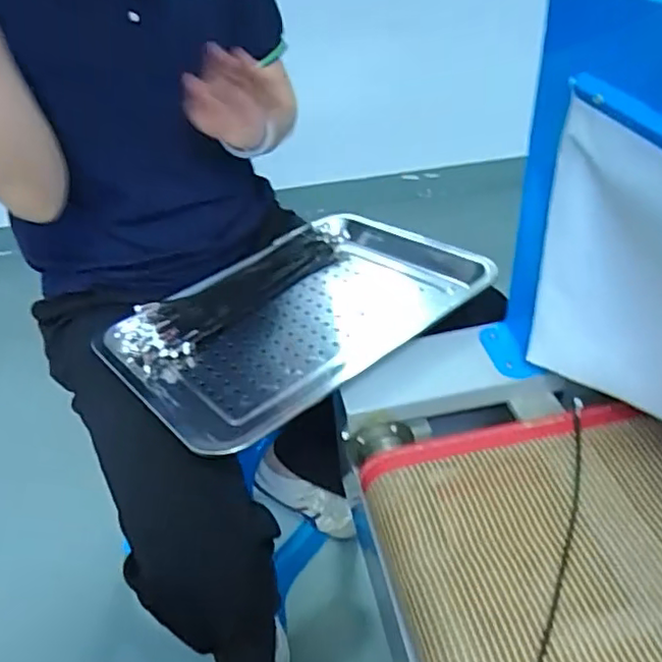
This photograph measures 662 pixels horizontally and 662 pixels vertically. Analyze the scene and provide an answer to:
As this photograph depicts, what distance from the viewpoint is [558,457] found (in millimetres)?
530

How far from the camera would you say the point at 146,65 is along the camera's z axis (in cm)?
69.1

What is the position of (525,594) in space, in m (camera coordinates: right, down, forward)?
(0.135, 0.185, 0.447)

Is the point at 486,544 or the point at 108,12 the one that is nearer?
the point at 486,544

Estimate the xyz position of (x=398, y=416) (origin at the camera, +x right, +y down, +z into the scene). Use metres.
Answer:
(0.062, 0.079, 0.583)

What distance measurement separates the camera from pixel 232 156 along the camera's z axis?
0.790 meters

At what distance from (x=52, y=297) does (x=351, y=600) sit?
2.248 ft

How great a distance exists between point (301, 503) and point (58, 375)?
0.410 metres

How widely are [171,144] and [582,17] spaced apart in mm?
487

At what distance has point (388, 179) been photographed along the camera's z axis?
1981 millimetres

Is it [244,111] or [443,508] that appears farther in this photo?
[244,111]

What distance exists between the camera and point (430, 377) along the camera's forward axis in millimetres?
598

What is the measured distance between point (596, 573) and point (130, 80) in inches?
25.87

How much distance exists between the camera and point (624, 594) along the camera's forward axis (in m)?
0.445

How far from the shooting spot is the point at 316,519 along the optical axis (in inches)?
38.37

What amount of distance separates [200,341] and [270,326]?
0.265ft

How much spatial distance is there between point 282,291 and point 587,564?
431mm

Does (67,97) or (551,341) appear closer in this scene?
(551,341)

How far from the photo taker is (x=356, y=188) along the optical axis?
79.00 inches

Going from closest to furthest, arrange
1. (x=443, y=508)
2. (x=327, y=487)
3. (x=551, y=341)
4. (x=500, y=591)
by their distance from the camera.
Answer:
(x=500, y=591) → (x=443, y=508) → (x=551, y=341) → (x=327, y=487)

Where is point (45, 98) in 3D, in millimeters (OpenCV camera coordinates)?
(-314, -256, 658)

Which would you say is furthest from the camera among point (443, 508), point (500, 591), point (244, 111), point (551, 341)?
point (244, 111)

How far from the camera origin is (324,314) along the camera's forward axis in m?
0.702
